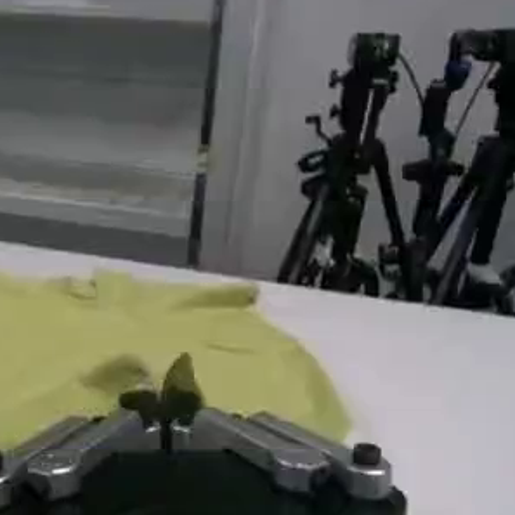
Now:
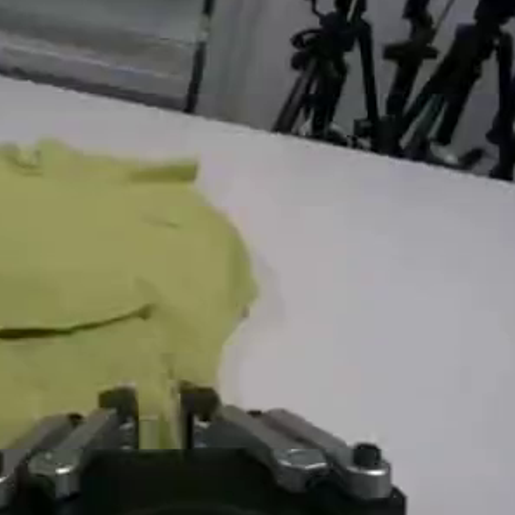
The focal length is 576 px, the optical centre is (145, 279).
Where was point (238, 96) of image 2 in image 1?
[245, 228]
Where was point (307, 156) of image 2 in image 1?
[346, 319]
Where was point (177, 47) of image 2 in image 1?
[175, 179]
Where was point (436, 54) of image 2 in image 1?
[460, 170]
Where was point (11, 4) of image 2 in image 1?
[3, 148]
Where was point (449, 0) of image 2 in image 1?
[464, 113]
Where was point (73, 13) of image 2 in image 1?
[67, 152]
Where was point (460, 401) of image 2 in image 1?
out of view
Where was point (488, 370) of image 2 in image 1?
out of view
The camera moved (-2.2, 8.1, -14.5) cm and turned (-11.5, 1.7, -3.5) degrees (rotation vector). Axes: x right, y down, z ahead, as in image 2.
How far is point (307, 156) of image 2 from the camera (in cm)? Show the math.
Match in image 1: (346, 319)
Lens distortion: small
With the camera's turn undone = (346, 319) rotated by (11.5, -1.7, 3.5) degrees = (329, 215)
Disparity in y = 215 - 156 = 59 px
Pixels from centre = 215 - 279 = -64 px
Depth = (focal length · move down - pixels from centre · move ahead) / disparity = (576 · 8.1 - (-64) · (-14.5)) / 59 = (4665.6 - 928) / 59 = 3737.6 / 59 = 63.3 cm
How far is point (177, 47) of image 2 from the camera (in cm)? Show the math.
Match in image 1: (175, 179)
Lens distortion: small
With the camera's turn undone = (175, 179) rotated by (11.5, -1.7, 3.5) degrees = (169, 56)
Disparity in y = 56 - 47 = 9 px, too small to triangulate
Depth by eye ≈ 138.1 cm
